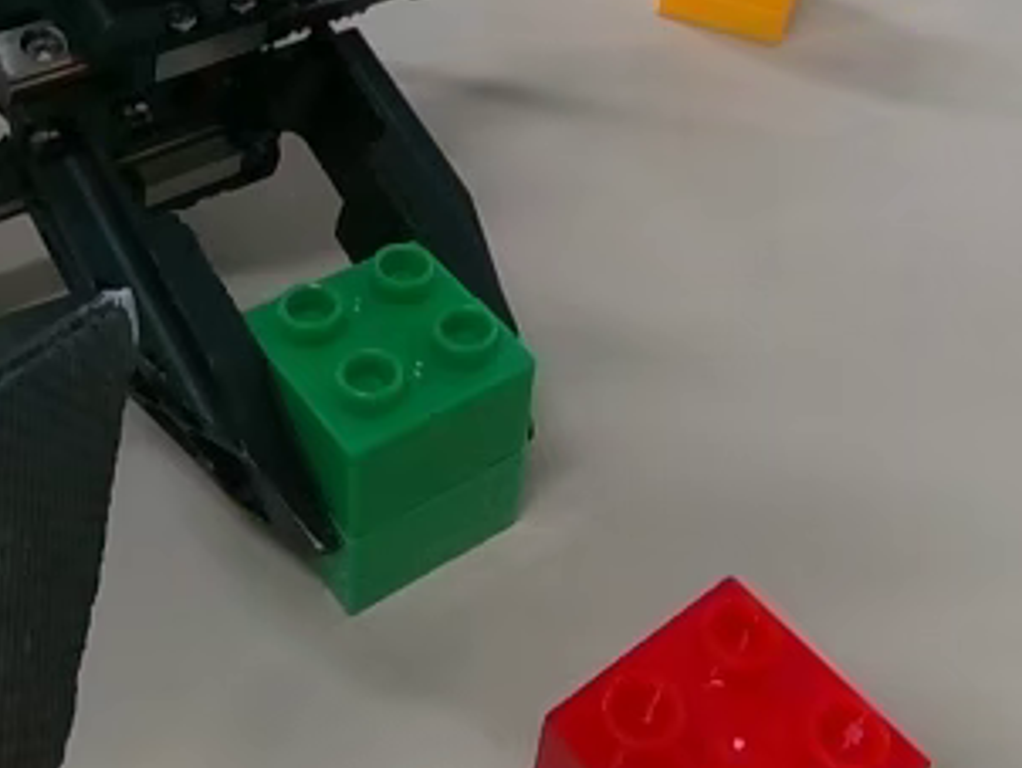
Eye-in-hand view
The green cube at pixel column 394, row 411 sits 17.6cm from the camera.
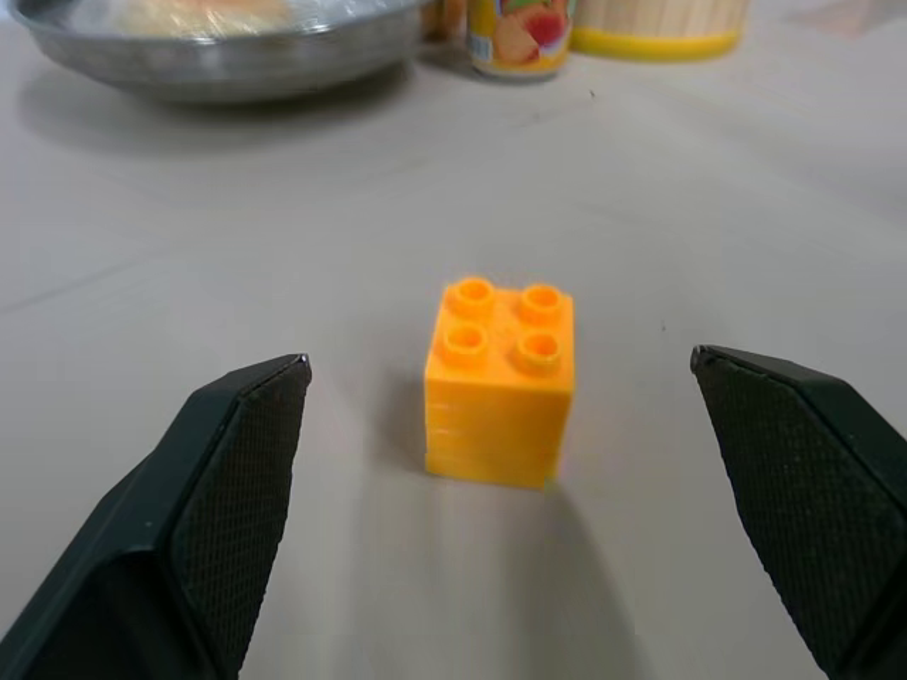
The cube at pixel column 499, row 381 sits 11.5cm from the camera.
